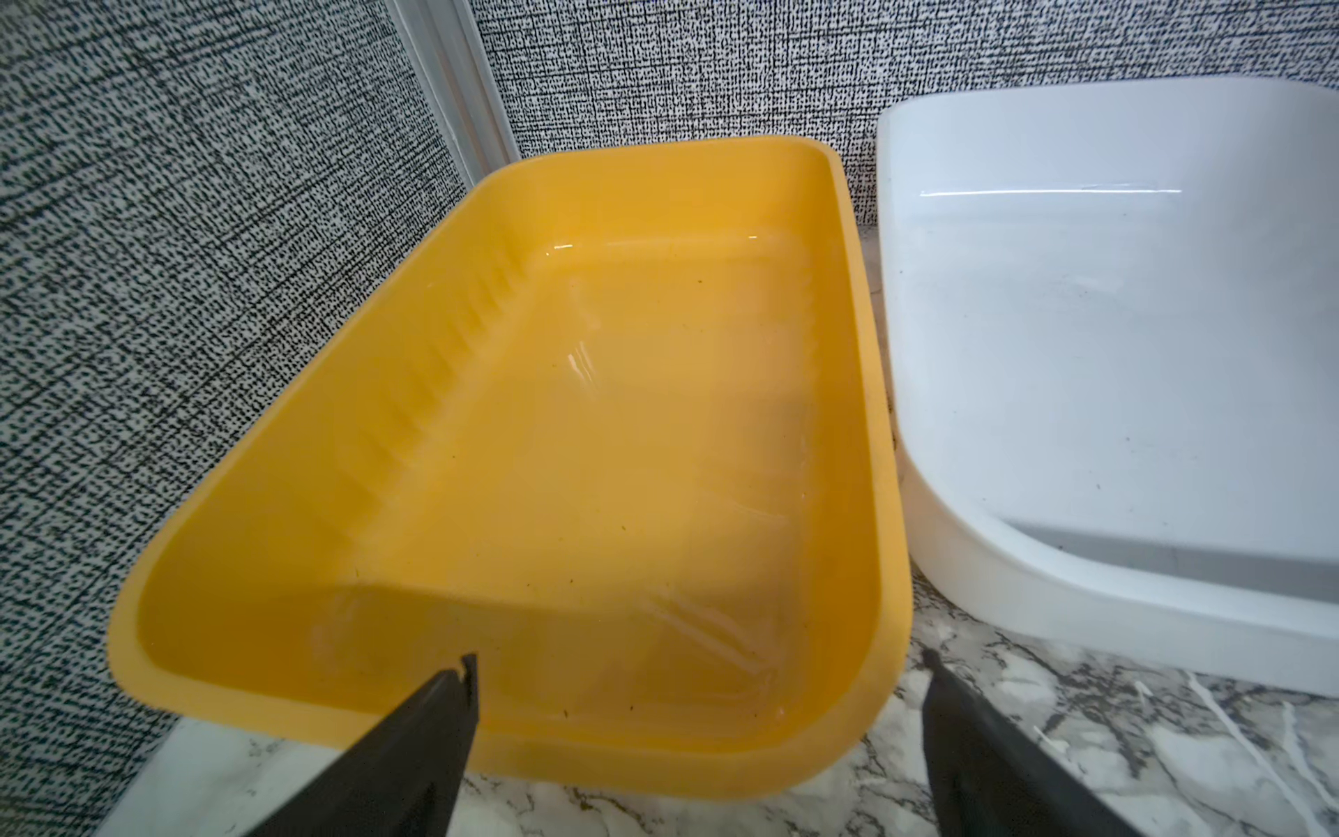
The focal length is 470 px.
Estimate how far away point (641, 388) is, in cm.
26.6
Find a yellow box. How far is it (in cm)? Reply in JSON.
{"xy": [569, 469], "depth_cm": 23.5}
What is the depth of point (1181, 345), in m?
0.24
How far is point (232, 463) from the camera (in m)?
0.17
